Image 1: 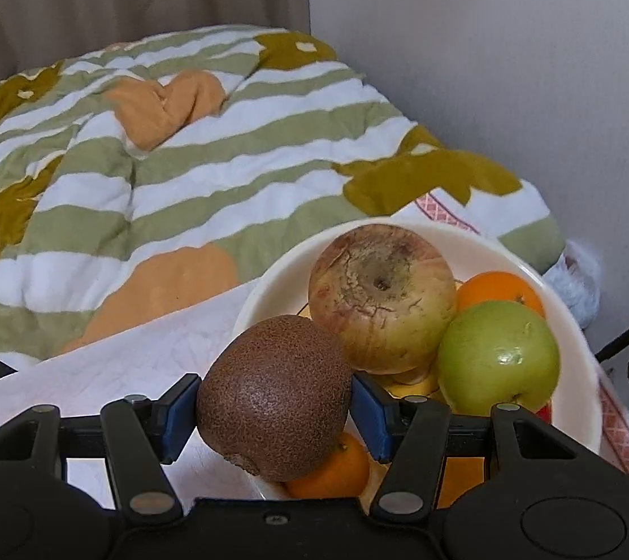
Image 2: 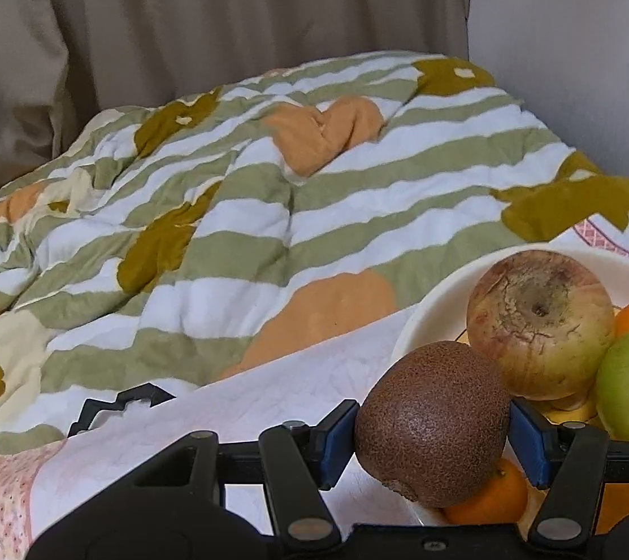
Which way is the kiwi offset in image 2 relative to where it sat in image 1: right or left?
Right.

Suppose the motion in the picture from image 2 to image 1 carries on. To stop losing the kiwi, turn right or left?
Left.

